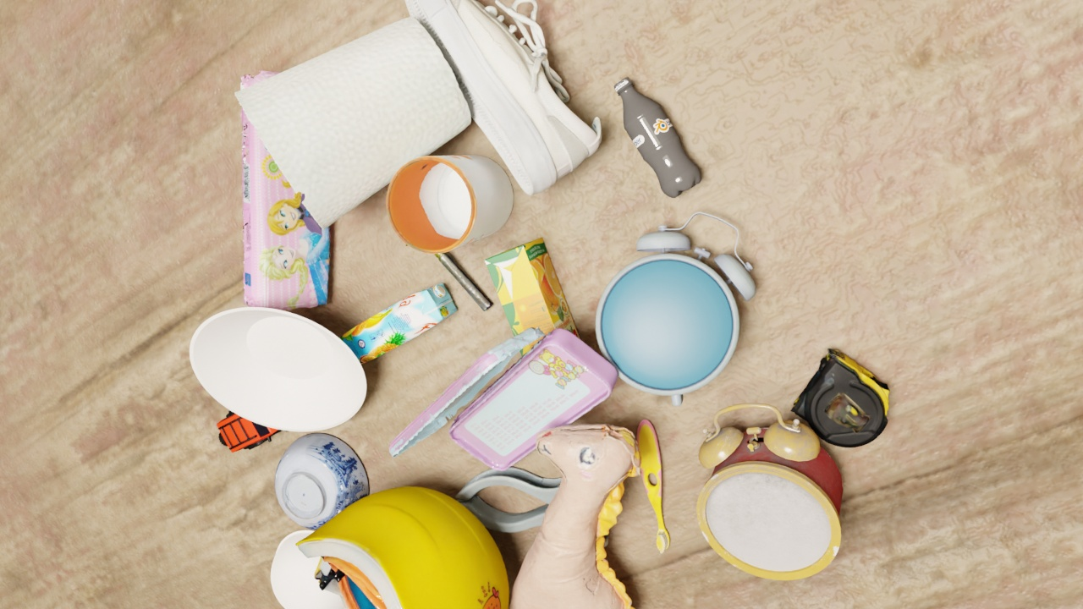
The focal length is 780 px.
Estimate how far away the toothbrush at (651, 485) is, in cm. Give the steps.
Opposite edges: (645, 419), (661, 553)
Physical size across the view ≈ 13.0 cm
Size in pixels = √((661 - 645)² + (553 - 419)²) = 135 px
Distance = focal length × physical size / size in pixels = 780 × 13.0 / 135 = 75.1 cm
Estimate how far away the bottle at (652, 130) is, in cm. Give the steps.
Opposite edges: (621, 80), (687, 190)
Physical size across the view ≈ 11.1 cm
Size in pixels = √((687 - 621)² + (190 - 80)²) = 128 px
Distance = focal length × physical size / size in pixels = 780 × 11.1 / 128 = 67.6 cm
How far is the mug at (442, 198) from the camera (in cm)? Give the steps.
Opposite edges: (386, 201), (514, 201)
Physical size across the view ≈ 11.5 cm
Size in pixels = 514 - 386 = 128 px
Distance = focal length × physical size / size in pixels = 780 × 11.5 / 128 = 70.1 cm
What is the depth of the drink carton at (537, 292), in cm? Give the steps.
Opposite edges: (540, 238), (577, 335)
Physical size across the view ≈ 9.7 cm
Size in pixels = √((577 - 540)² + (335 - 238)²) = 104 px
Distance = focal length × physical size / size in pixels = 780 × 9.7 / 104 = 72.7 cm
